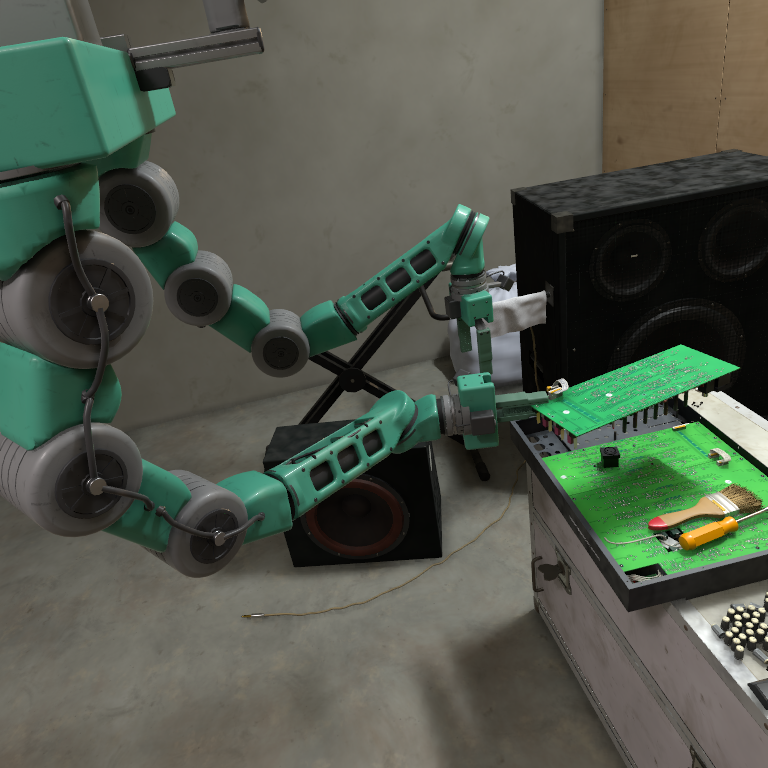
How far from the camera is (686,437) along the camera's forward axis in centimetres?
113.0

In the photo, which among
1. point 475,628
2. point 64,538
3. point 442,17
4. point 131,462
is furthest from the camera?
point 442,17

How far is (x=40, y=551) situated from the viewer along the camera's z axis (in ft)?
6.840

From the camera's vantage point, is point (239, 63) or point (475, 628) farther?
point (239, 63)

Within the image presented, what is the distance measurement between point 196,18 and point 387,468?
1.695m

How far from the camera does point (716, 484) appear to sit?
3.310 feet

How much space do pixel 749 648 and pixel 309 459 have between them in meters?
0.611

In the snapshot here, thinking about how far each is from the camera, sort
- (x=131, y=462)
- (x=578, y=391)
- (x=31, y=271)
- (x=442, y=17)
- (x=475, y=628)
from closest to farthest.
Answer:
(x=31, y=271)
(x=131, y=462)
(x=578, y=391)
(x=475, y=628)
(x=442, y=17)

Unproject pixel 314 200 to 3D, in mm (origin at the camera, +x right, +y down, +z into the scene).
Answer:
(-278, -734, 2482)

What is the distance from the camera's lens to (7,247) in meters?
0.461

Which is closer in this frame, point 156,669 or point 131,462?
point 131,462

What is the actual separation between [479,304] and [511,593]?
88.6 cm

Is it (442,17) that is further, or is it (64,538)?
(442,17)

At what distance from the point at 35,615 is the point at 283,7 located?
2139 mm

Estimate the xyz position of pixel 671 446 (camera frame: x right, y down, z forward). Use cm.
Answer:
(51.6, 11.2, 111.3)

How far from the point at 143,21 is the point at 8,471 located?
6.892ft

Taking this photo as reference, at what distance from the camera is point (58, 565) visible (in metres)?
2.006

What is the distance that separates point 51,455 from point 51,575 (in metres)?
1.730

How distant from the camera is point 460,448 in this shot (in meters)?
2.236

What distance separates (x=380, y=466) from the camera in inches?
64.31

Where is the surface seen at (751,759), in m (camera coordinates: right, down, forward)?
(0.453, 0.463, 0.766)

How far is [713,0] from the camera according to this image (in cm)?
187.7

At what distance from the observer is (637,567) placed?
884 millimetres
